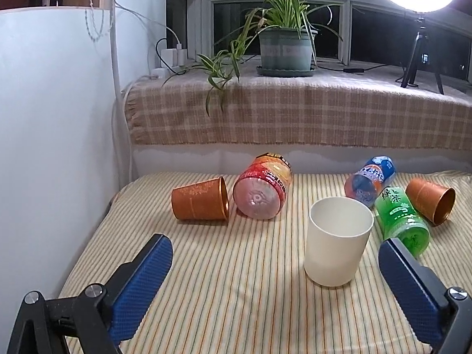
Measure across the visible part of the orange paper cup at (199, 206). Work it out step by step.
True span ~ 5.8 cm
Opposite edges: (198, 183), (201, 219)
Apparent span = sqrt((201 - 198)**2 + (219 - 183)**2) = 36 px
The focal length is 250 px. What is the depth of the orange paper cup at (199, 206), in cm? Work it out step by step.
Distance from the camera = focal length * true span / apparent span = 250 * 5.8 / 36 = 40.3 cm
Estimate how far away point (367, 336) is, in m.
0.220
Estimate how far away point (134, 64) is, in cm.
53.3
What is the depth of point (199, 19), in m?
1.012
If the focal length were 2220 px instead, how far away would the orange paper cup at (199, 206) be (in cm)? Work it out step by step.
Distance from the camera = focal length * true span / apparent span = 2220 * 5.8 / 36 = 357.7 cm
